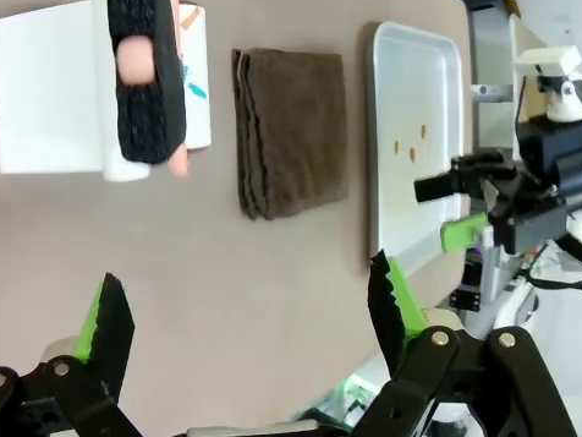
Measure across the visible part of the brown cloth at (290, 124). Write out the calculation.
Physical size: about 16.5 cm
Edges: (287, 52), (295, 214)
Apparent size = sqrt((295 - 287)^2 + (214 - 52)^2) = 162 px
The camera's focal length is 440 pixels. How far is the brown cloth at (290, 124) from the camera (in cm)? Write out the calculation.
Distance = focal length * physical size / apparent size = 440 * 16.5 / 162 = 44.8 cm
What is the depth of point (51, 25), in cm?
24.6
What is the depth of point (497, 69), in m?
2.917
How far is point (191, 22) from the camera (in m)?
0.296
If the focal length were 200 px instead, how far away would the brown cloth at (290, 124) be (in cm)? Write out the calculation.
Distance = focal length * physical size / apparent size = 200 * 16.5 / 162 = 20.4 cm
